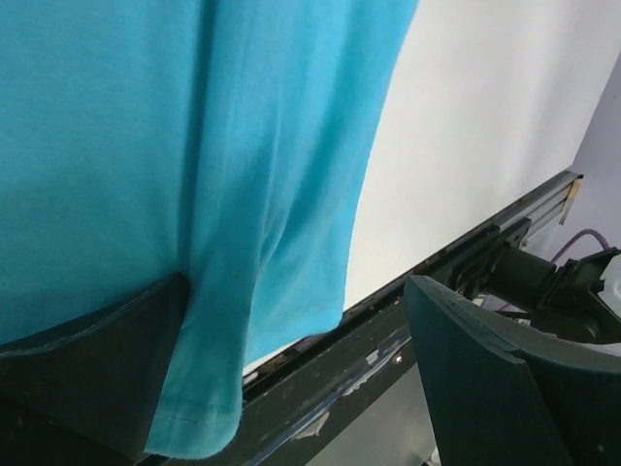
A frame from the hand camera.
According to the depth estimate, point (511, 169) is 382 mm from the camera.
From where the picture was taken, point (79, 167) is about 105 mm away.
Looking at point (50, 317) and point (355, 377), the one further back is point (355, 377).
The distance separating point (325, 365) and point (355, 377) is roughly 57 mm.
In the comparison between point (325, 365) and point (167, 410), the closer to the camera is point (167, 410).
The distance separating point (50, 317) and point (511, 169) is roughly 399 mm.
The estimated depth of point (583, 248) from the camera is 648 mm.
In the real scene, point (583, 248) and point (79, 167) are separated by 762 mm, point to point.
